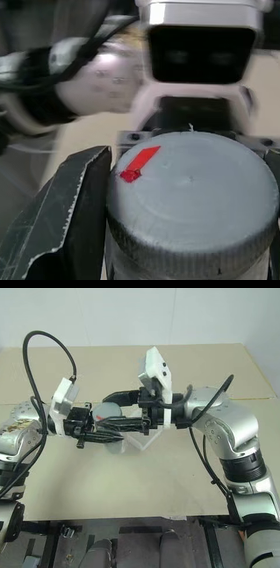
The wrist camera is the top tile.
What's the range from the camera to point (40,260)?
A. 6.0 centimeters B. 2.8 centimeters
A

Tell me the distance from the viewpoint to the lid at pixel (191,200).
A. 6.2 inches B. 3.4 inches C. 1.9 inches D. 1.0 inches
B

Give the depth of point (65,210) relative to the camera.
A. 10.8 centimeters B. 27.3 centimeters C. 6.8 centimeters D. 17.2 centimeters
C

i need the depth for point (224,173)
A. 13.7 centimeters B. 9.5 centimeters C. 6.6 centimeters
B

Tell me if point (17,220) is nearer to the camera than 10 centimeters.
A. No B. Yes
B

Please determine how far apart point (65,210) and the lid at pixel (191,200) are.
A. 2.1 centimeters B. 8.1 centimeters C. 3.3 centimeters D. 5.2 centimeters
C

